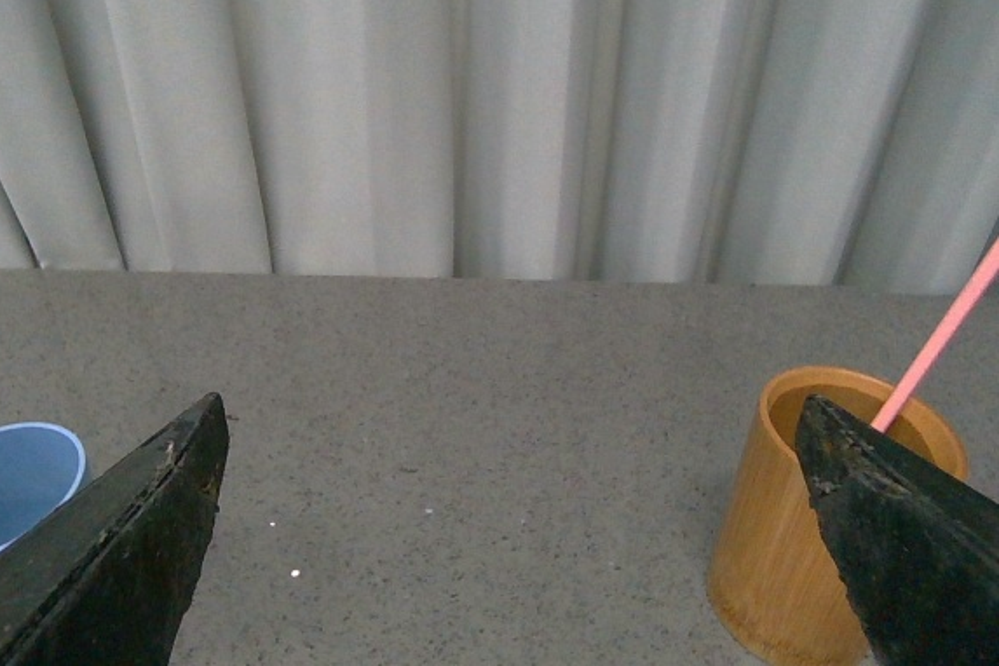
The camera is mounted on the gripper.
Is the bamboo holder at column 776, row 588 beyond where the jaws end up after a 30 centimetres advance along their pointing direction? (Y/N)
=> N
need to line the fingers up with the bamboo holder, which way, left or right?
=> right
In the gripper's frame of reference, is the bamboo holder up or down from the jaws' axis, and how much? A rough figure will do. Write numbers in words.
=> down by twenty-three centimetres
